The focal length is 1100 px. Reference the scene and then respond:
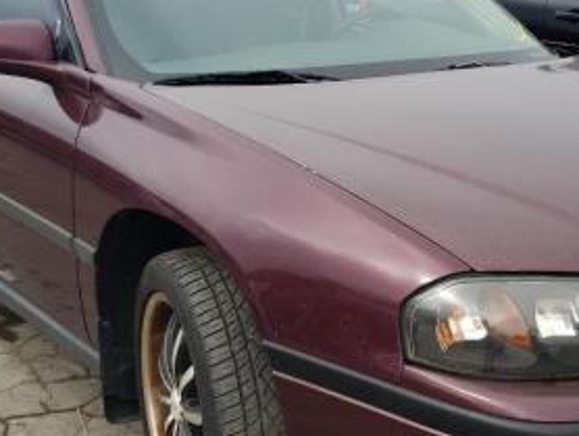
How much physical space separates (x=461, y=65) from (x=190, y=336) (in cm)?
120

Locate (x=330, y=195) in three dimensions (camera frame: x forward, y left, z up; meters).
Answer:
(2.09, -0.08, 0.04)

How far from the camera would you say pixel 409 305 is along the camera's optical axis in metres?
1.89

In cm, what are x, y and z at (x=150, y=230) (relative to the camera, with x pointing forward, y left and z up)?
(265, 33, -3)

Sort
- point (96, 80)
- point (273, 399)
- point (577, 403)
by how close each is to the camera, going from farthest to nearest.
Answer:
1. point (96, 80)
2. point (273, 399)
3. point (577, 403)

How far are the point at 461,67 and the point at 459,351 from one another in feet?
4.33

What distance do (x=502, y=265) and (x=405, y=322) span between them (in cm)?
20

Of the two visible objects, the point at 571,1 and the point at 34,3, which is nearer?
the point at 34,3

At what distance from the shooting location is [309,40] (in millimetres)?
3004

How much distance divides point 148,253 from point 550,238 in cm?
113

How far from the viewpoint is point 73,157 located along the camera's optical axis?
9.07 ft

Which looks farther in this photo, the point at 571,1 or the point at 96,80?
the point at 571,1

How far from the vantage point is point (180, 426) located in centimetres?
259

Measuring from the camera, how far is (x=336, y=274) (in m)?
1.99

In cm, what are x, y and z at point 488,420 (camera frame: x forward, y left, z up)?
(181, -33, -34)

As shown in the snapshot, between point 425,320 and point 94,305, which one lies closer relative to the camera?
point 425,320

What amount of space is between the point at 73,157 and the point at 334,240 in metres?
0.99

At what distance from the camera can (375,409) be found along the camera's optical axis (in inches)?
76.4

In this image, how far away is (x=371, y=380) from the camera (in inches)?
76.2

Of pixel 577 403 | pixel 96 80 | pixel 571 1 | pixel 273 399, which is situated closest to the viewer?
pixel 577 403

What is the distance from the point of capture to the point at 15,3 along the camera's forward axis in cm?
332

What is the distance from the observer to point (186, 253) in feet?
8.04

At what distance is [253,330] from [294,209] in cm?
30
